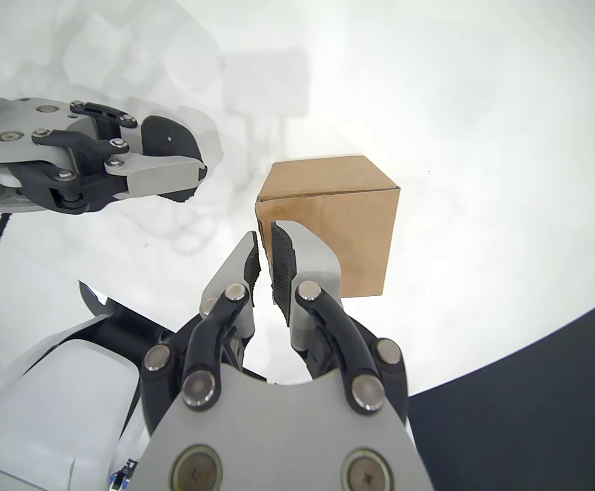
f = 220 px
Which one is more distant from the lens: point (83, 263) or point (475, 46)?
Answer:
point (83, 263)
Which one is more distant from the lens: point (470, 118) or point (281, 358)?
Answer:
point (281, 358)
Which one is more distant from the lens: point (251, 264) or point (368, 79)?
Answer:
point (368, 79)
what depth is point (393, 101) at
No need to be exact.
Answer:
17 centimeters
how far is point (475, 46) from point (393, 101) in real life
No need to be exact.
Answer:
7 centimeters
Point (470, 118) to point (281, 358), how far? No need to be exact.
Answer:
39 centimeters
